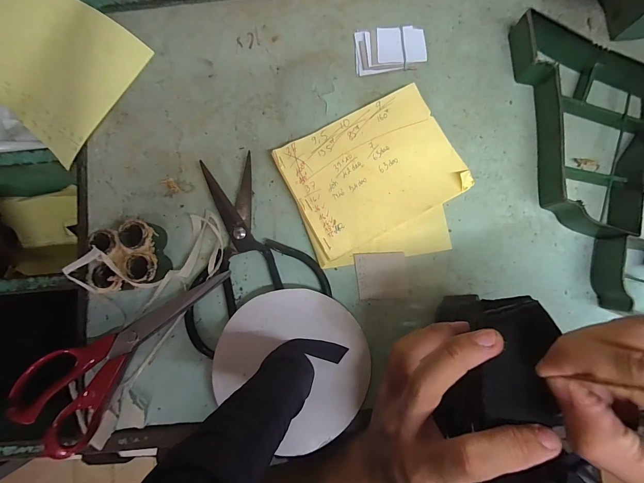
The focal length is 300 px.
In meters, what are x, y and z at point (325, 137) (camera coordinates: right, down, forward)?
(0.004, -0.098, 0.286)

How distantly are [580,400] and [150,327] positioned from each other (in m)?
0.306

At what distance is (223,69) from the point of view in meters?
0.305

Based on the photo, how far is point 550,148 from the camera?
0.272 meters

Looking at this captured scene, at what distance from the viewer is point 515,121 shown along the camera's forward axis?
29.4 cm

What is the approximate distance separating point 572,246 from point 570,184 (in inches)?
2.37

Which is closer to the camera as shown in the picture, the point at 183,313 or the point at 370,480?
the point at 370,480

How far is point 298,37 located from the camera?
0.996 ft

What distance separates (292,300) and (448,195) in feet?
0.556

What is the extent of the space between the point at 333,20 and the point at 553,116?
0.228 meters

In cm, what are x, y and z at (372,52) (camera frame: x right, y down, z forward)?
(5.0, -18.5, 29.6)

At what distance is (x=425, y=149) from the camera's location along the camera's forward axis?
0.283 meters

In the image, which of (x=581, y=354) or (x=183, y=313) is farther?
(x=183, y=313)

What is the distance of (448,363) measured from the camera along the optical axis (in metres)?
0.162

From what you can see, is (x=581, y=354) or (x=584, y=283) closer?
(x=581, y=354)

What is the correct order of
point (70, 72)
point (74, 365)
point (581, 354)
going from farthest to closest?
1. point (70, 72)
2. point (74, 365)
3. point (581, 354)

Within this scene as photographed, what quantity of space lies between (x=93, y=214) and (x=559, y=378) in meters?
0.378

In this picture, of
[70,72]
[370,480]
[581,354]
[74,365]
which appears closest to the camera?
[581,354]

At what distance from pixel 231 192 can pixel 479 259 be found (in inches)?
9.45

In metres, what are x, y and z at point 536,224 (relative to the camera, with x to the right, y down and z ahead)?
(0.200, -0.016, 0.282)

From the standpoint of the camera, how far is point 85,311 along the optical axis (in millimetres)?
287

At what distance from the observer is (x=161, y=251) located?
0.938 feet

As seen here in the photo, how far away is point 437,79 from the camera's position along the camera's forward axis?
299 mm
